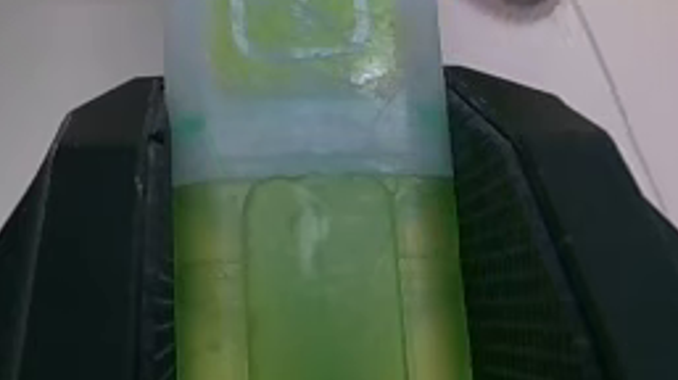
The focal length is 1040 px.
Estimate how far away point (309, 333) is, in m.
0.080
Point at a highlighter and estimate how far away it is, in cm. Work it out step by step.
Pixel: (299, 22)
Opposite edges: (163, 50), (438, 43)
Size in pixels = √((438 − 163)² + (50 − 43)²) = 275 px
Real size ≈ 2.3 cm
Depth = focal length × real size / size in pixels = 1040 × 2.3 / 275 = 8.7 cm
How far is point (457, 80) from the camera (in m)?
0.089
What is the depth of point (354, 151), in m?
0.084
